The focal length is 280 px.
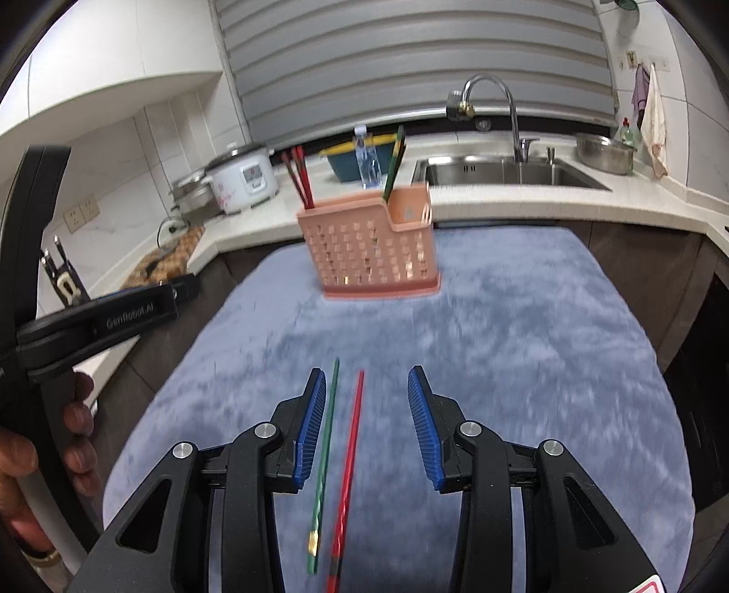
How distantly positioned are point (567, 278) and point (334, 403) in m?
0.365

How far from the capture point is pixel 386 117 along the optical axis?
943 millimetres

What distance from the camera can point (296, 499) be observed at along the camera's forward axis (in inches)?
8.03

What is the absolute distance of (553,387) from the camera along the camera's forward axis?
0.224m

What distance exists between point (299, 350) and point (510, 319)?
26.9 centimetres

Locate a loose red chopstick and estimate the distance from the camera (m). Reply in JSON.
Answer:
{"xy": [348, 474], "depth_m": 0.215}

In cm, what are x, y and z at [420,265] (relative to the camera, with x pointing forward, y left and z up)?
(37.4, -7.3, 5.5)

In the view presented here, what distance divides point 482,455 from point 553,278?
0.375 m

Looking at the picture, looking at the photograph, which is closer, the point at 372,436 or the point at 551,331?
the point at 372,436

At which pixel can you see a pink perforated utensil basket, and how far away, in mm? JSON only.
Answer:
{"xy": [371, 246], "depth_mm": 369}

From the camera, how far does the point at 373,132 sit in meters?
1.024

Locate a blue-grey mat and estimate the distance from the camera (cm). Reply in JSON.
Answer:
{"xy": [500, 341], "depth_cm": 28.8}

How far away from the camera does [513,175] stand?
0.850 m

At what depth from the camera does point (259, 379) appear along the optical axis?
13.09 inches

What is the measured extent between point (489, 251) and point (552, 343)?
0.756ft

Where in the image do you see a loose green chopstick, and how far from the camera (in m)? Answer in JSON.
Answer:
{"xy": [324, 460], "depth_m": 0.229}

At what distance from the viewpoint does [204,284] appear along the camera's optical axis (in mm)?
706

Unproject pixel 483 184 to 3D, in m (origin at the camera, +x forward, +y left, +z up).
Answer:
(0.918, -0.437, 0.456)

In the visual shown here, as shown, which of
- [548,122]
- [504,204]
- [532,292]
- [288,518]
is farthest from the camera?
[548,122]

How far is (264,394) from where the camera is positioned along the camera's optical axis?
12.25 inches

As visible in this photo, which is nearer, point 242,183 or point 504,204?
point 504,204
